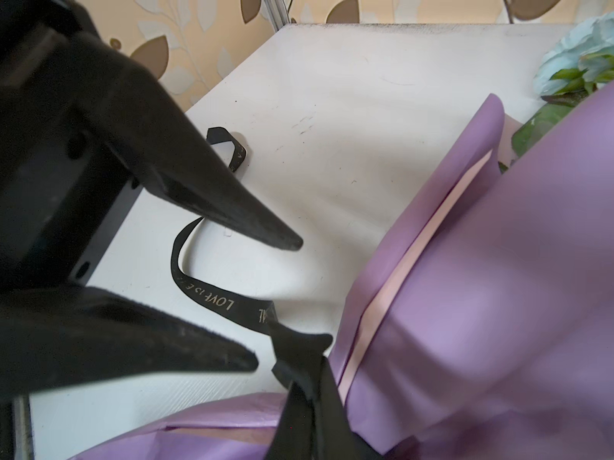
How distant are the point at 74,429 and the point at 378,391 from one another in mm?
302

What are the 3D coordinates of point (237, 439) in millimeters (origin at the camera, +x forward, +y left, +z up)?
(146, 38, -108)

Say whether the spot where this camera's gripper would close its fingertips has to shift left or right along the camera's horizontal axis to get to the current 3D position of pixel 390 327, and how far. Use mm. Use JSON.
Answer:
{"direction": "right", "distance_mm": 38}

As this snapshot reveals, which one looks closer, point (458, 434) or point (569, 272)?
point (569, 272)

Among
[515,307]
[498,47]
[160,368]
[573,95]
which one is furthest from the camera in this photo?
[498,47]

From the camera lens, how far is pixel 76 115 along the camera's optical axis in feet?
0.23

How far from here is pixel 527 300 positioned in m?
0.10

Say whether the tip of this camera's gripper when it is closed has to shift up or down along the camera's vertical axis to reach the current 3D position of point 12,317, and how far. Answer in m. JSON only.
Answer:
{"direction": "up", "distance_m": 0.030}

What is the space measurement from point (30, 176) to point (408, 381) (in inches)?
5.68

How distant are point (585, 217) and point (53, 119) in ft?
0.53

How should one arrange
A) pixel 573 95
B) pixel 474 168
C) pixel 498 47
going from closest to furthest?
pixel 474 168 → pixel 573 95 → pixel 498 47

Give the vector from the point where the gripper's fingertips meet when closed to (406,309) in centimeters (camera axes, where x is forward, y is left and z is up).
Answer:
(2.4, -4.5, 1.4)

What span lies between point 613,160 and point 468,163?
88mm

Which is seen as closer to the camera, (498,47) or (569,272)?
(569,272)

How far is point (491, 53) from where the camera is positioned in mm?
323

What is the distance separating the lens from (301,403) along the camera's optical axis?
0.07 m

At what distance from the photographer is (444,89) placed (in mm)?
317

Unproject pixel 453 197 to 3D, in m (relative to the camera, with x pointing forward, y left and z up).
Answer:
(0.158, -0.091, 0.019)

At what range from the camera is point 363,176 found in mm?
289

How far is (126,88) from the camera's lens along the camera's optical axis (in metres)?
0.07

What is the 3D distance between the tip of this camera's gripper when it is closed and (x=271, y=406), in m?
0.08

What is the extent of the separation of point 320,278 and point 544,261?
17.1 centimetres

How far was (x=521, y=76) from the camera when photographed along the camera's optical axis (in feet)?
0.94

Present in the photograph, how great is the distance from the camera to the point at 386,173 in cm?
28.0

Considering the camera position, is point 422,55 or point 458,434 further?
point 422,55

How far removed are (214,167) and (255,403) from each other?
14.1 cm

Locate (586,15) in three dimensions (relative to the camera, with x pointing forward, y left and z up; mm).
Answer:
(310, -353, 255)
